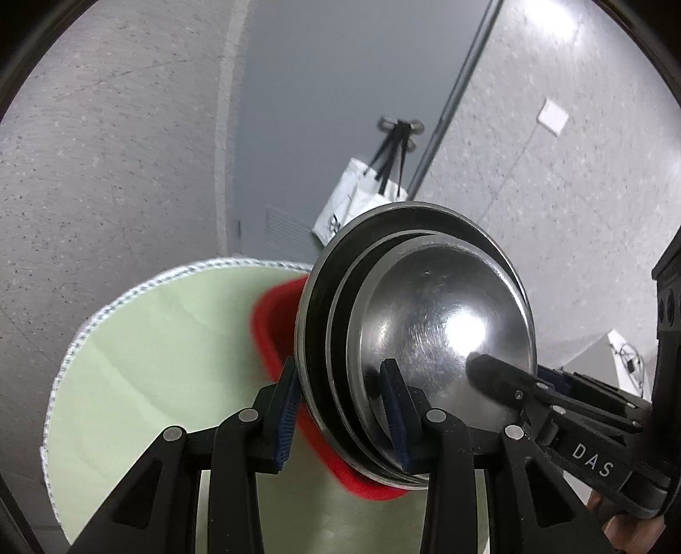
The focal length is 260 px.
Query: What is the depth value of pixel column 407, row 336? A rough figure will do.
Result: 6 in
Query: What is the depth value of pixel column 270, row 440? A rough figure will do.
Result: 3 in
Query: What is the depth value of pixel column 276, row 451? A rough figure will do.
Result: 3 in
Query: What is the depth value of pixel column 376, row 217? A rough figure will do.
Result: 6 in
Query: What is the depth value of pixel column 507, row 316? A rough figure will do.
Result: 6 in
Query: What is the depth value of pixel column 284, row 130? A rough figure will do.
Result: 34 in
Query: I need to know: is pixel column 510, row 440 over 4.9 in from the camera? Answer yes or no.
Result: no
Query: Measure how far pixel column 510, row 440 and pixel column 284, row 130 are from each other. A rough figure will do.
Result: 43 in
